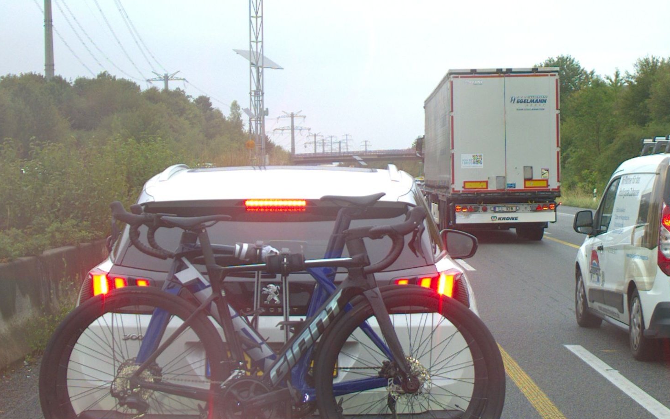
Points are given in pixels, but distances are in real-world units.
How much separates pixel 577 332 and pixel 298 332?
10392mm

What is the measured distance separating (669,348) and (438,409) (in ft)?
22.2

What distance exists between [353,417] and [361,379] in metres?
0.15

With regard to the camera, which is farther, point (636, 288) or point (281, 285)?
point (636, 288)

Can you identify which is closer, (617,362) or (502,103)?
(617,362)

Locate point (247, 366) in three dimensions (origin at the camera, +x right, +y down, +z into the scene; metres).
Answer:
(-0.33, 0.59, 6.01)

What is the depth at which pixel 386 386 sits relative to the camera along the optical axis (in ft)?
20.2

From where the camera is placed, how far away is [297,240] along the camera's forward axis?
5.90m

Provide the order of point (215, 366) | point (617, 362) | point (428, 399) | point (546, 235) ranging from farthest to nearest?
point (546, 235)
point (617, 362)
point (215, 366)
point (428, 399)

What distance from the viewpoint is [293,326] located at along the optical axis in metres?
5.67

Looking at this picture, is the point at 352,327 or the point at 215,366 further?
the point at 215,366

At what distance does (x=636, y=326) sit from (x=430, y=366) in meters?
8.04

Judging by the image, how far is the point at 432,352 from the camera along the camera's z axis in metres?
6.23

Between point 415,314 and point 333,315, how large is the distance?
0.35 meters

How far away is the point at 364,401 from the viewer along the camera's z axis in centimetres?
571

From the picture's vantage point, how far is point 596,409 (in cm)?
1052

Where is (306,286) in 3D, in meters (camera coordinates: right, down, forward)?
(-0.10, 0.28, 5.67)

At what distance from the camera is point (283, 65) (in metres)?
68.2

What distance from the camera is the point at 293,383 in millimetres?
5577

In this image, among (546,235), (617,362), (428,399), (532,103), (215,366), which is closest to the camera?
(428,399)

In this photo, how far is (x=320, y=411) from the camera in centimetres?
577

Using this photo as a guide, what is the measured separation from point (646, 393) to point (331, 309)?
6.10m

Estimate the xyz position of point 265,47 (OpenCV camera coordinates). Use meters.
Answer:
(-2.87, -6.65, 65.04)
